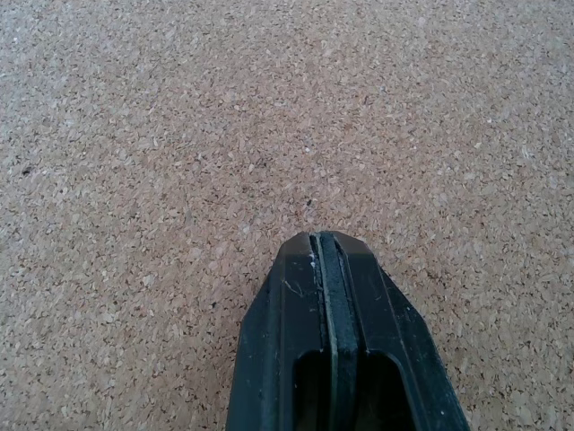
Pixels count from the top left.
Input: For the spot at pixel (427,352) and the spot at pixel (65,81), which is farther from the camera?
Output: The spot at pixel (65,81).
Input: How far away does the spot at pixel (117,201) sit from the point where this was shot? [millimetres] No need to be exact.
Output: 111 mm.
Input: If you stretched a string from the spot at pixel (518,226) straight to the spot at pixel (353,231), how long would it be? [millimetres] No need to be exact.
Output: 53 mm.
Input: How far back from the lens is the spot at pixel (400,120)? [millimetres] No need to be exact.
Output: 125 mm.
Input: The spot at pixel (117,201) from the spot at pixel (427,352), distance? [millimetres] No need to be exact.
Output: 97 mm.
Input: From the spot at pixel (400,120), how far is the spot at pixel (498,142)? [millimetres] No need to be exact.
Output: 35 mm.
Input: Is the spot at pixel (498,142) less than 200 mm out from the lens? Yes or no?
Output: Yes.
